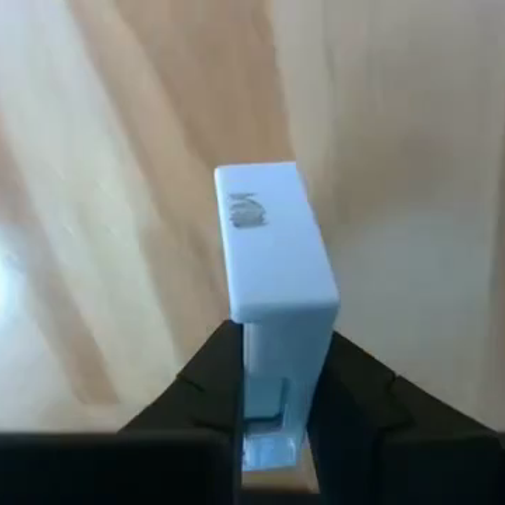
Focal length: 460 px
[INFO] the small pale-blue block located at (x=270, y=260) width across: 1.5 centimetres
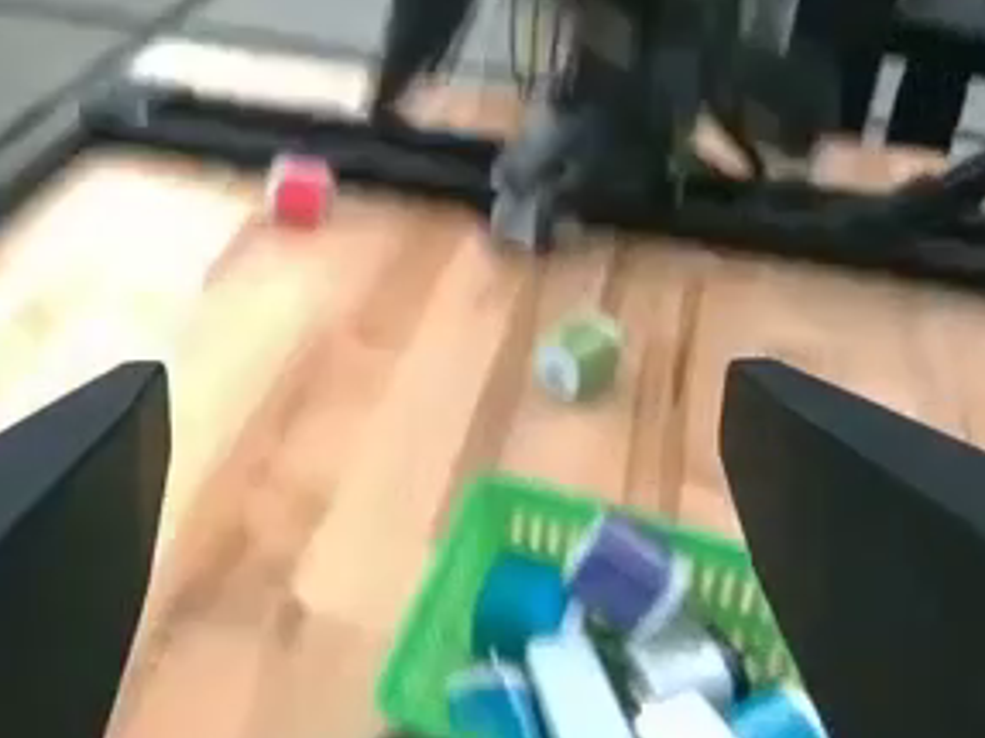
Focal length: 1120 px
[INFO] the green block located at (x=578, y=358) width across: 4.2 centimetres
